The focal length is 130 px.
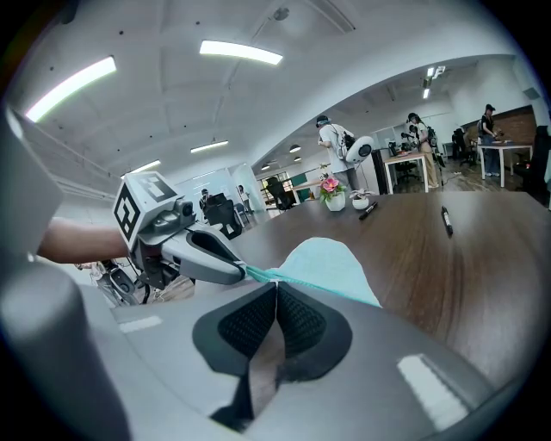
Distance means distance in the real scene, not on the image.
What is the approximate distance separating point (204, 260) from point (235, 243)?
53.3cm

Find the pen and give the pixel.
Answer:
(447, 220)

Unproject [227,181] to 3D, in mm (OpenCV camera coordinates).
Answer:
(-1974, -1459, 4797)

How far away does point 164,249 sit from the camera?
11.5 centimetres

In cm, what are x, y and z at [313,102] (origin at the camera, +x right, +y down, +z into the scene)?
(76.2, -247.4, 218.3)

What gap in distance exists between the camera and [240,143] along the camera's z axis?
491.0 centimetres

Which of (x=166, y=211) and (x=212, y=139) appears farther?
(x=212, y=139)

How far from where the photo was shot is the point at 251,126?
3.936 m

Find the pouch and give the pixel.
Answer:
(331, 261)

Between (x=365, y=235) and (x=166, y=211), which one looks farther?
(x=365, y=235)

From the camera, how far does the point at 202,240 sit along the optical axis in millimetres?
165

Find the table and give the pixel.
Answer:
[448, 276]

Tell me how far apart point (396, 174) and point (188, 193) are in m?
6.469

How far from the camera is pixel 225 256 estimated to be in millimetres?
159

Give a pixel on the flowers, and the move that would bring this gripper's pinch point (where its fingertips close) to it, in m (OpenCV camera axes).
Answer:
[329, 189], offset (0.211, -0.171, 0.385)

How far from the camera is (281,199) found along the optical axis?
3065 mm

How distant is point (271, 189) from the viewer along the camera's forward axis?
10.170 ft

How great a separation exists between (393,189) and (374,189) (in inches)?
30.96

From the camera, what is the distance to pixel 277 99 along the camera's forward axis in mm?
2703

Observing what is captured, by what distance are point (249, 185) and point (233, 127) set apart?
232.2 centimetres

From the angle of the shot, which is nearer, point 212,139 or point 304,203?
point 304,203
